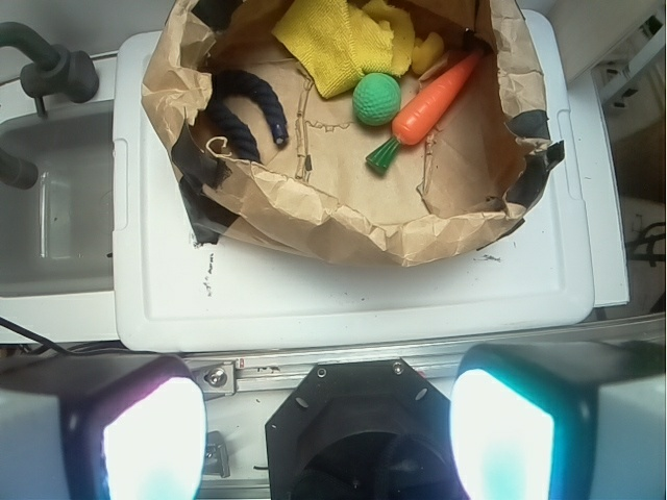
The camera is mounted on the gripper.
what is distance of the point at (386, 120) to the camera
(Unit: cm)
27 centimetres
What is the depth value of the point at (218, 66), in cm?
29 centimetres
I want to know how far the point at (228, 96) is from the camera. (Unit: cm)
29 centimetres
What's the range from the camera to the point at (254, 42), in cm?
29 centimetres
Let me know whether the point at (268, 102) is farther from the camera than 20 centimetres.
yes
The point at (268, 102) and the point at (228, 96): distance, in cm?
4 centimetres
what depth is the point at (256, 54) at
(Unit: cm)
29 centimetres
